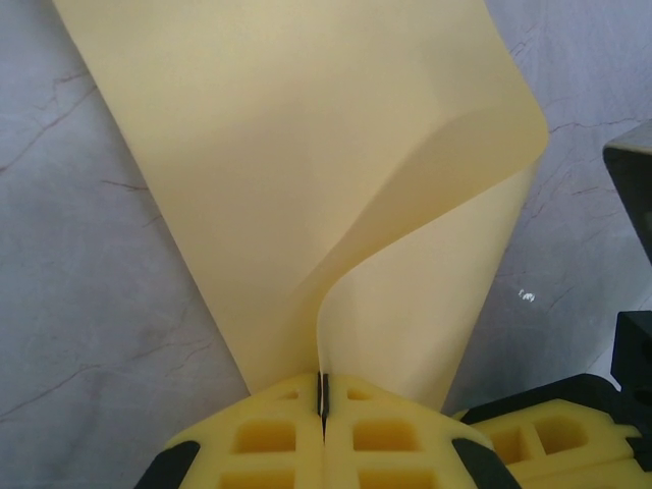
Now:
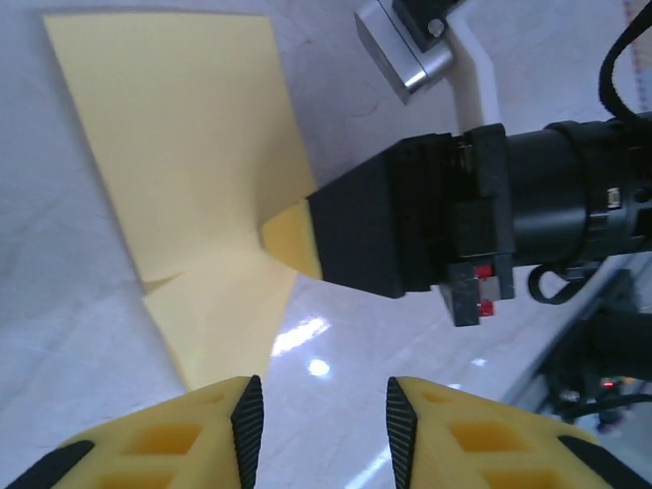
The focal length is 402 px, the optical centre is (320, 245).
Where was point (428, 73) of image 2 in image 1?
moved
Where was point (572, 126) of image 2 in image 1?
moved
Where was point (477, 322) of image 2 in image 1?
moved
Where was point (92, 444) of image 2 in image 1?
on the gripper
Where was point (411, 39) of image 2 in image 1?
moved
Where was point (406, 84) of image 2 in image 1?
moved
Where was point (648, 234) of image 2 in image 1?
moved
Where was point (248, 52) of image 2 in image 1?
out of view
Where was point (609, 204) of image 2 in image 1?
out of view
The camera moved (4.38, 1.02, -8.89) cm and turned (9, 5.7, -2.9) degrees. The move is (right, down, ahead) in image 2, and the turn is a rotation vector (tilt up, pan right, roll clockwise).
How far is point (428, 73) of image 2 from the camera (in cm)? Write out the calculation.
In image 1: it moved, so can't triangulate
Depth by eye ≈ 15.2 cm
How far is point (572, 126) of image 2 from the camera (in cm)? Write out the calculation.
In image 1: it moved, so can't triangulate
Depth by eye ≈ 15.5 cm
